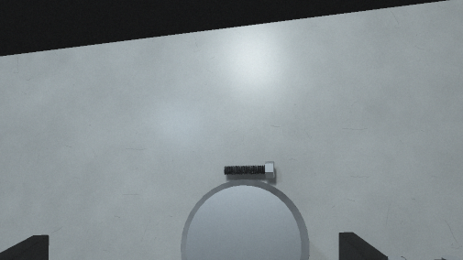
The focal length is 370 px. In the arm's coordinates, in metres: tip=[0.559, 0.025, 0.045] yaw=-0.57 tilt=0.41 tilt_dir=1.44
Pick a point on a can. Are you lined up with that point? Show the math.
Can: at (245, 232)
Where the gripper would land: (224, 256)
Offset right in the image ~ 0.010 m
Offset up in the image ~ 0.011 m
Image right, in the arm's axes = (cos(yaw), sin(yaw)) = (cos(-0.57), sin(-0.57)) = (0.842, -0.540)
Image up, in the arm's axes = (-sin(yaw), cos(yaw)) = (0.540, 0.842)
Move = offset right * image right + offset up * image up = 0.010 * (0.842, -0.540) + 0.011 * (0.540, 0.842) = (0.014, 0.004) m
Goal = tip + move = (0.559, 0.025) + (0.014, 0.004) = (0.573, 0.029) m
Length of the move = sqrt(0.014**2 + 0.004**2) = 0.015 m
Lined up (within 0.02 m)? 0.015 < 0.02, so yes
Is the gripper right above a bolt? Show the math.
Bolt: at (252, 169)
Where the gripper would land: (224, 256)
Offset right in the image ~ 0.003 m
Offset up in the image ~ 0.070 m
Image right, in the arm's axes = (cos(yaw), sin(yaw)) = (cos(-0.57), sin(-0.57)) = (0.842, -0.540)
Image up, in the arm's axes = (-sin(yaw), cos(yaw)) = (0.540, 0.842)
Move = offset right * image right + offset up * image up = 0.003 * (0.842, -0.540) + 0.070 * (0.540, 0.842) = (0.040, 0.057) m
Goal = tip + move = (0.559, 0.025) + (0.040, 0.057) = (0.599, 0.082) m
Length of the move = sqrt(0.040**2 + 0.057**2) = 0.070 m
Lined up (within 0.02 m)? 0.070 >= 0.02, so no
